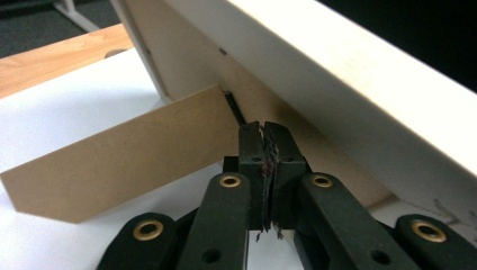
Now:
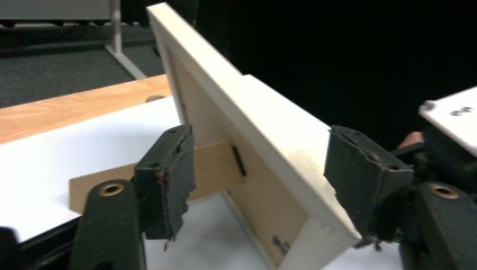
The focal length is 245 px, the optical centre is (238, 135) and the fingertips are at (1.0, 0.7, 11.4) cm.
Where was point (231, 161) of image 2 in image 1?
[226, 116]
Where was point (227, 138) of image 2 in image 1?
[217, 82]
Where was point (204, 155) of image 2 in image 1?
[184, 113]
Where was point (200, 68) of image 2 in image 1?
out of view
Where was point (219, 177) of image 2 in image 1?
[213, 143]
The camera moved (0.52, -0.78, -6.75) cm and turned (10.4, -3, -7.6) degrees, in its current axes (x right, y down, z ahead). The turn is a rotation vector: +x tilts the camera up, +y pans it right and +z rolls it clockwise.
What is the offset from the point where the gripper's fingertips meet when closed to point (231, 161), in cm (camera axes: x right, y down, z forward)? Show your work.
Match in image 1: (226, 116)
Lens distortion: small
Without the rotation = (226, 116) rotated by (-10.4, 3, 7.6) degrees = (238, 160)
Shift in x = 238 - 231 = 7 px, too small to triangulate
Depth: about 20.0 cm
Right of the camera = (x - centre x) * depth / focal length = (231 - 238) * 20.0 / 245 = -0.6 cm
Down from the camera = (y - centre y) * depth / focal length = (161 - 135) * 20.0 / 245 = 2.1 cm
Offset = (right, down, depth) - fingertips = (-0.6, 2.1, 20.0) - (1.0, 0.7, 11.4) = (-1.6, 1.4, 8.6) cm
Between the fingers? no
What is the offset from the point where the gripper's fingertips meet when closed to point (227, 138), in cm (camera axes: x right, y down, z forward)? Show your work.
Match in image 1: (217, 82)
Lens distortion: small
Without the rotation = (217, 82) rotated by (-10.4, 3, 7.6) degrees = (234, 126)
Shift in y = 126 - 138 = -12 px
Pixels from centre = 126 - 135 = -9 px
Depth = (focal length * move down - pixels from centre * move ahead) / shift = (245 * (-0.78) - (-9) * (-6.75)) / (-12) = (-191.1 - 60.75) / (-12) = -251.85 / (-12) = 21.0 cm
Right of the camera = (x - centre x) * depth / focal length = (227 - 238) * 21.0 / 245 = -0.9 cm
Down from the camera = (y - centre y) * depth / focal length = (138 - 135) * 21.0 / 245 = 0.3 cm
Offset = (right, down, depth) - fingertips = (-0.9, 0.3, 21.0) - (1.0, 0.7, 11.4) = (-1.9, -0.4, 9.6) cm
Between the fingers? no
